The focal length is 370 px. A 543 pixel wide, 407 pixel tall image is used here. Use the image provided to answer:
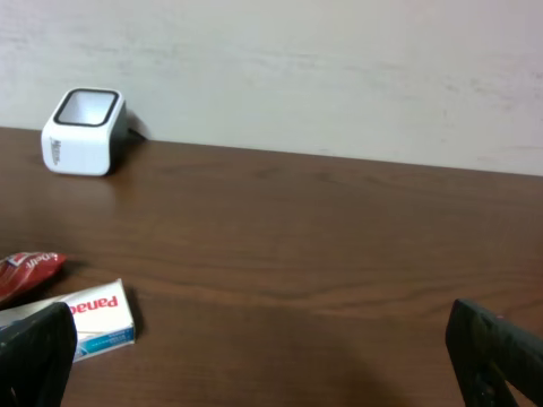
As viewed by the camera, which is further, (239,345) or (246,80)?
(246,80)

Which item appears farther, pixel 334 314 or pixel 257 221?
pixel 257 221

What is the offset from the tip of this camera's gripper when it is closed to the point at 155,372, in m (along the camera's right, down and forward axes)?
(-0.077, 0.084, 0.157)

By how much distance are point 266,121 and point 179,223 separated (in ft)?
0.81

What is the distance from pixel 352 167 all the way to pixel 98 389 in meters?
0.45

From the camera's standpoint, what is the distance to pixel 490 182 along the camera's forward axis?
0.58 metres

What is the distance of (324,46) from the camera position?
0.53 meters

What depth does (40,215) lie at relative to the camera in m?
0.39

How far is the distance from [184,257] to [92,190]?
0.573 feet

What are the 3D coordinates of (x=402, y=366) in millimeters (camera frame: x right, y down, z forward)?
(98, 123, 279)

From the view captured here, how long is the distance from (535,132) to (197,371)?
0.62 metres

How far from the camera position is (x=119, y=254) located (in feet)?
1.15

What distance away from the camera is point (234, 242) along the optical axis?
38.6 centimetres

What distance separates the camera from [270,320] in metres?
0.30

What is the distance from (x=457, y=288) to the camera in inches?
14.21

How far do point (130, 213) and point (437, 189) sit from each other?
0.42 metres

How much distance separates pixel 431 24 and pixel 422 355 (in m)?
0.44

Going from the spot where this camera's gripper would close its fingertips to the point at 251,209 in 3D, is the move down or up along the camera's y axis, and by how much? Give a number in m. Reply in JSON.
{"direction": "up", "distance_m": 0.027}

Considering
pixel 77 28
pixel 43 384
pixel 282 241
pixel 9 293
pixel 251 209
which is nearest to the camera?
pixel 43 384

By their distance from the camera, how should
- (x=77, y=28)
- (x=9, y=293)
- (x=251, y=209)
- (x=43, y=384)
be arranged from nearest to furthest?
1. (x=43, y=384)
2. (x=9, y=293)
3. (x=251, y=209)
4. (x=77, y=28)

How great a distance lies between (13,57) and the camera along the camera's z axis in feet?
1.74

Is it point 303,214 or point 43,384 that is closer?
point 43,384

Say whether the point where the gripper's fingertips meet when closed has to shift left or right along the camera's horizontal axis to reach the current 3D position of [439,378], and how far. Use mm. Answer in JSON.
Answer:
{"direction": "right", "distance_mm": 128}

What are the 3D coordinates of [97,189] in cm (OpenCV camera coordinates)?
(-21.6, -1.8, 44.6)

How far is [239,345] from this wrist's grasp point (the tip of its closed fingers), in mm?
199

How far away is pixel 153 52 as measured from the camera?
527mm

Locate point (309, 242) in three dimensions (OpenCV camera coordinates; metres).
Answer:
(0.041, 0.042, 0.400)
